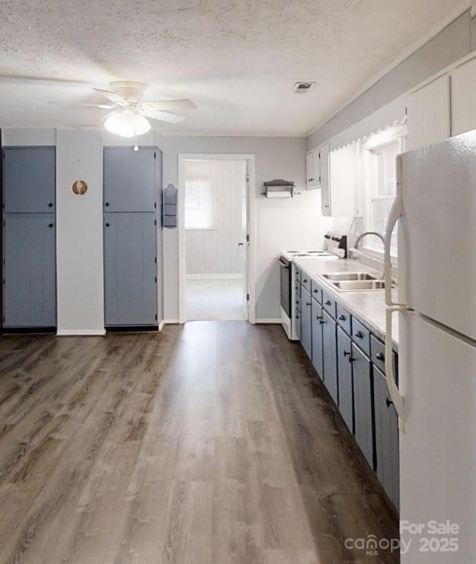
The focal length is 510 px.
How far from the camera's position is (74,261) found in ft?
19.0

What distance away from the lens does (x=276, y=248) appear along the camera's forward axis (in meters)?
6.36

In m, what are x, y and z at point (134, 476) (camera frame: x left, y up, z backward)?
(0.54, -1.02, -2.63)

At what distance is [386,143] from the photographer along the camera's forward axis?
173 inches

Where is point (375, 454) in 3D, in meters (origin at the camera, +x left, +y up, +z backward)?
(-0.64, -0.80, -2.34)

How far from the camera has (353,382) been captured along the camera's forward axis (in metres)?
2.74

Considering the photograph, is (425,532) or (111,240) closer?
(425,532)

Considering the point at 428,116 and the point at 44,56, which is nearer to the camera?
the point at 428,116

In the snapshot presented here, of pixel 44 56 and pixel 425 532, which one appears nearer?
pixel 425 532

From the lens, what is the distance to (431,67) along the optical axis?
2732 millimetres

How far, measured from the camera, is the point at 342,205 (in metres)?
5.10

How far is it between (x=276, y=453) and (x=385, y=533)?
851 mm

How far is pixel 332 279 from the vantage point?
3.96 metres

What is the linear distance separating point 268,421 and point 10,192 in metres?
4.14

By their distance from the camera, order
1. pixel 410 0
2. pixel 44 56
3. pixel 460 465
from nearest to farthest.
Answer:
pixel 460 465
pixel 410 0
pixel 44 56

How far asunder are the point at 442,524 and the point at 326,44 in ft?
8.76

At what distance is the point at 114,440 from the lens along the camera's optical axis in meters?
3.07

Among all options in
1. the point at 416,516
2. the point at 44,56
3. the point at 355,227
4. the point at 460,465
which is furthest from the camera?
the point at 355,227

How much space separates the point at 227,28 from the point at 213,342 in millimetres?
3364

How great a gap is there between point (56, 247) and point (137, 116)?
251 centimetres

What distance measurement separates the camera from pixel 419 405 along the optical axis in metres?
1.40

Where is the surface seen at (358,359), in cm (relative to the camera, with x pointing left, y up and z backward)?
(-63, -40, -264)

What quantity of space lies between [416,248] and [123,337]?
4665 mm
